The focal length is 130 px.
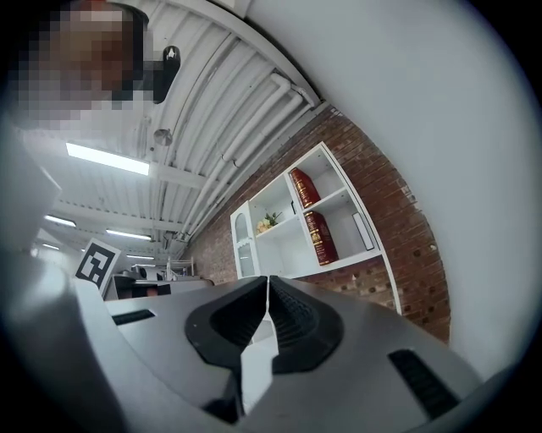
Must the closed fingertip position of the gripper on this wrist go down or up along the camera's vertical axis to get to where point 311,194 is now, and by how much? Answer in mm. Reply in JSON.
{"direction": "up", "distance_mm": 173}

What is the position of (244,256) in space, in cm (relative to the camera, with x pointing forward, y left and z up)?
(99.4, 22.0, -33.6)

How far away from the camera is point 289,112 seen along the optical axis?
0.947m

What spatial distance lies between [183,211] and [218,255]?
4.961 feet

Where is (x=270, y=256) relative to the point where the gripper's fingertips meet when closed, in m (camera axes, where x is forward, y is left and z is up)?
(0.833, 0.000, -0.261)

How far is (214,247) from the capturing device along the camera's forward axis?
7.225 ft

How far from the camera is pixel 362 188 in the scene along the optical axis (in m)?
0.727

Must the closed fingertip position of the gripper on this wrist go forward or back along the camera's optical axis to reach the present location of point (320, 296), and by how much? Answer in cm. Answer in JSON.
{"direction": "back", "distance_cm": 3.6}

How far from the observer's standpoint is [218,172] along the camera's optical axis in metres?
1.446

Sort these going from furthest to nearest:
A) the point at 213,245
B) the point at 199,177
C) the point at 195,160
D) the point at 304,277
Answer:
1. the point at 213,245
2. the point at 199,177
3. the point at 195,160
4. the point at 304,277

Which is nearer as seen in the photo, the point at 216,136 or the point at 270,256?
the point at 270,256

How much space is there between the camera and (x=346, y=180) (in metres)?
0.538

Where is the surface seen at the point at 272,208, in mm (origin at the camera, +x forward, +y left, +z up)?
(1186, -7, 63)

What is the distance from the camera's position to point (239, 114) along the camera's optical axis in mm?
1213

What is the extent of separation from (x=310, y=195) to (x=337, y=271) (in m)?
0.540

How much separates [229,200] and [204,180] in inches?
21.60

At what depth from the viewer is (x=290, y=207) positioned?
1.044m

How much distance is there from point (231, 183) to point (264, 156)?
1.937ft

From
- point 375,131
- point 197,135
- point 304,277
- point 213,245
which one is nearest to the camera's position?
point 375,131

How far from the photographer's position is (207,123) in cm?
120.3

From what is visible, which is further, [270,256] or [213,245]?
[213,245]

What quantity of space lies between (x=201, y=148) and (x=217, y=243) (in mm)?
1554

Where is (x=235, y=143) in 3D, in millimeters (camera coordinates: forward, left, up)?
(1157, 366, 722)

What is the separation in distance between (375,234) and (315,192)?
432 millimetres

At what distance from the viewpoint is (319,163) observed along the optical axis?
775mm

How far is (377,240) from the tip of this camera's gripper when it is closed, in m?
0.524

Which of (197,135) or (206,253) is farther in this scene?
(206,253)
